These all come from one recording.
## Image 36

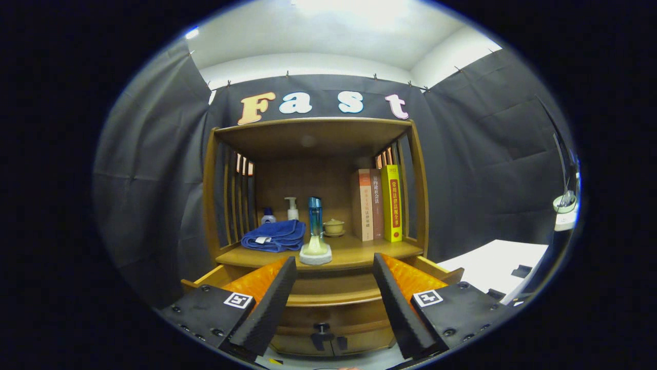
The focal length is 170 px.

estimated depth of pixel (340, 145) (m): 0.625
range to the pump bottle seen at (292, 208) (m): 0.712
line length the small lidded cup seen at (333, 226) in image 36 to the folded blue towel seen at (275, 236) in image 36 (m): 0.252
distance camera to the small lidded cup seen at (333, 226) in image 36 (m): 0.660
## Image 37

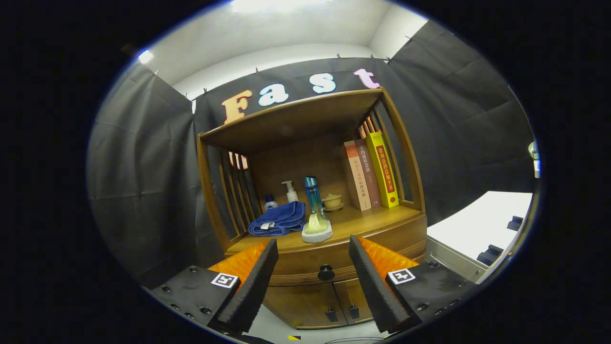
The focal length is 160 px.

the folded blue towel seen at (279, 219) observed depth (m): 0.496
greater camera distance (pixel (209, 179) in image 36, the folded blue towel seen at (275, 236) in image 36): folded blue towel seen at (275, 236) in image 36
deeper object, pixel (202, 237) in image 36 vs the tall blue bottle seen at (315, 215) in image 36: pixel (202, 237) in image 36
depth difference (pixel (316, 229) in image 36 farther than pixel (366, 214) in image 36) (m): 0.112
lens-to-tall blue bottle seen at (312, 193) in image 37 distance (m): 0.684
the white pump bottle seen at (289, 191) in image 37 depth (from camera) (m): 0.714
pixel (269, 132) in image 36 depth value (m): 0.457
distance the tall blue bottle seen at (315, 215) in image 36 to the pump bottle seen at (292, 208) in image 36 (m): 0.109
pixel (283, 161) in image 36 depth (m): 0.774
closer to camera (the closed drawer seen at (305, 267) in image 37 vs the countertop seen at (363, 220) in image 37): closed drawer
